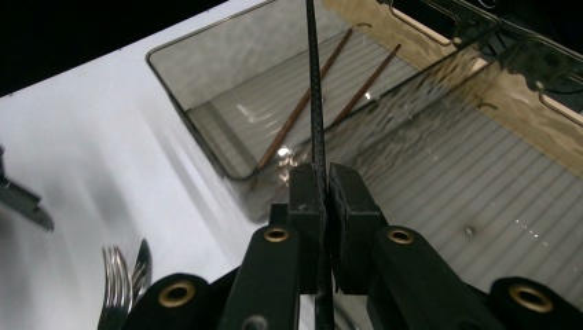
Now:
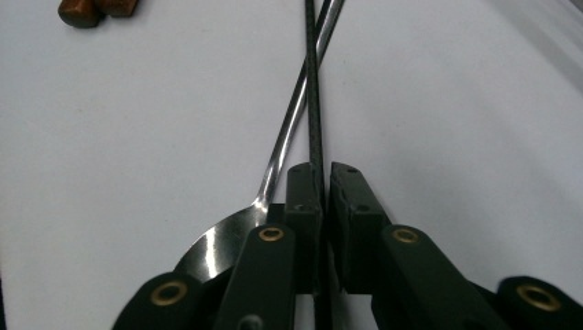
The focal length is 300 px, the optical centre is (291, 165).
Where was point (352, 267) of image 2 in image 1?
on the gripper
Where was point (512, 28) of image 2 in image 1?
out of view
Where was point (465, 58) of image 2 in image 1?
out of view
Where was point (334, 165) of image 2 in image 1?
on the gripper
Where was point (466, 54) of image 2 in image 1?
out of view
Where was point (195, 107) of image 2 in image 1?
out of view
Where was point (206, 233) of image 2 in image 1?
out of view
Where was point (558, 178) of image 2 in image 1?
out of view
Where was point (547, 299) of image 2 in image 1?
on the gripper
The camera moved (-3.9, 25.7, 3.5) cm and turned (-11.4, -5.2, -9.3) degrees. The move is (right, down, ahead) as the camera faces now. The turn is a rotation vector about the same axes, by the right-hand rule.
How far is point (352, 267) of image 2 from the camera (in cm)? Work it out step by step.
In image 1: it moves with the camera, so can't triangulate
Depth ≈ 7.3 cm
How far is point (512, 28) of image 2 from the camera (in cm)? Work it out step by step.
In image 1: out of view, so can't triangulate
Depth ≈ 13.1 cm
